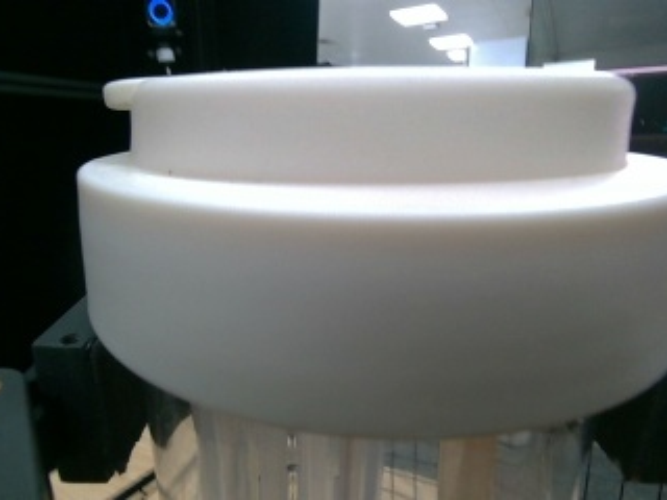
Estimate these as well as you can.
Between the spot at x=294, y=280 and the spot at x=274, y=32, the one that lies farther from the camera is the spot at x=274, y=32.
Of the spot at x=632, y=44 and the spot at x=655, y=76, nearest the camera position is the spot at x=655, y=76.
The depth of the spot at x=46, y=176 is 0.96 metres.
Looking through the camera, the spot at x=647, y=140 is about 1.52 metres away.
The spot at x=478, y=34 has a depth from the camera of 4.42 metres.
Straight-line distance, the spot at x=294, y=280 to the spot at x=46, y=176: 1.12 metres.
